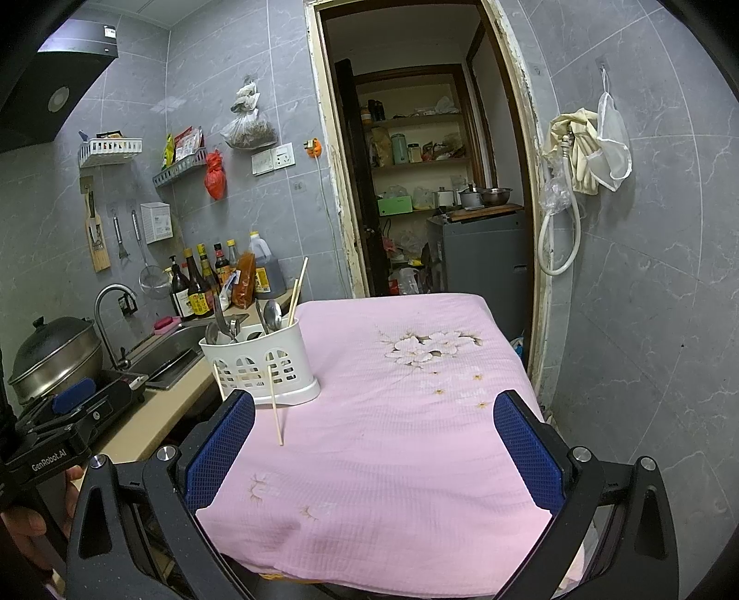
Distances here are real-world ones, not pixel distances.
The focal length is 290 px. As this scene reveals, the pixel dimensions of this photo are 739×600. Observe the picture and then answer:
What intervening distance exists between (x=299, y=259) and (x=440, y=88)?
1932mm

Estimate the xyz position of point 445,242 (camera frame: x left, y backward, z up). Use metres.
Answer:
(-0.349, -1.272, 0.323)

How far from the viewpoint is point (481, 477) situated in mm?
253

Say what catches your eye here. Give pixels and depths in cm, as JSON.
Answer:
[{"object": "white slotted utensil caddy", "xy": [261, 364], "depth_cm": 41.0}, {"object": "pink flowered cloth", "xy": [397, 424], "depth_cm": 36.0}]

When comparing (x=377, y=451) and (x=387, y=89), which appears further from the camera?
(x=387, y=89)

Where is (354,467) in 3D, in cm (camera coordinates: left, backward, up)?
(1.9, -29.7, -18.3)

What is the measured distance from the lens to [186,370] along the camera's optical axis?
0.570m

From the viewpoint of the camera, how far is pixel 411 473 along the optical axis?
27.8cm

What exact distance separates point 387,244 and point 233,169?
1.367 meters

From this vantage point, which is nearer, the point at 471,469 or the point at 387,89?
the point at 471,469

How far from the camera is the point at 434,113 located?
1.741 m

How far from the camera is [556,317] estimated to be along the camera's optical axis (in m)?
0.962

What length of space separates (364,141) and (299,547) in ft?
6.268

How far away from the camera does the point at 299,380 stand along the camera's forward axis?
1.423 feet

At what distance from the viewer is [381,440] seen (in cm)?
33.6

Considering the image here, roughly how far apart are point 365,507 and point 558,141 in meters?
1.016

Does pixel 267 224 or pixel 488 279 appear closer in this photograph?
pixel 267 224

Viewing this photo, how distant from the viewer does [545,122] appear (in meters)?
0.690
